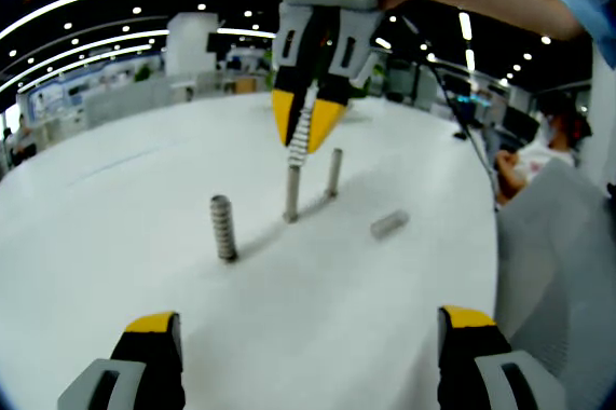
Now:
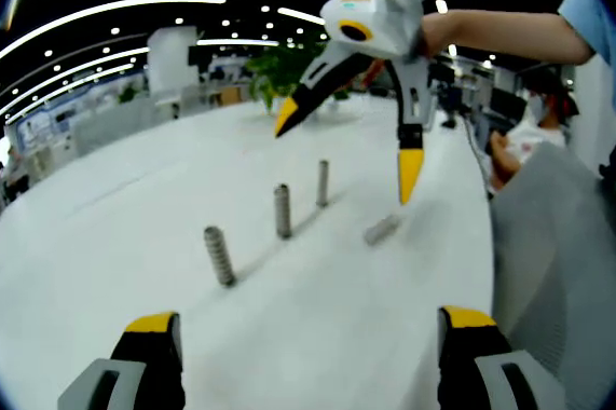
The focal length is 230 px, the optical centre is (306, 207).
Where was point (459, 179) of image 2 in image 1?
[467, 187]
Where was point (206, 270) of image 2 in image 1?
[208, 245]
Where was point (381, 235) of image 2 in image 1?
[388, 230]
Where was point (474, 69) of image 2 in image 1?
[490, 85]
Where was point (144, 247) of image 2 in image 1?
[146, 218]
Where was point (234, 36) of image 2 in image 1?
[255, 27]
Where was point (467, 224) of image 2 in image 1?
[473, 230]
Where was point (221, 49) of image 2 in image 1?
[241, 39]
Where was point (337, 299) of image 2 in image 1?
[339, 286]
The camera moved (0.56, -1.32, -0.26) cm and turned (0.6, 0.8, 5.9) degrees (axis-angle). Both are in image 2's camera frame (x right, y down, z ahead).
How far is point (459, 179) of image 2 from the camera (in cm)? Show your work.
Match in image 1: (467, 187)
Lens distortion: too large to triangulate
Estimated depth ≈ 36.8 cm
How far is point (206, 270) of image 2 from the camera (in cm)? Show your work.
Match in image 1: (208, 245)
Lens distortion: too large to triangulate
Estimated depth ≈ 19.3 cm
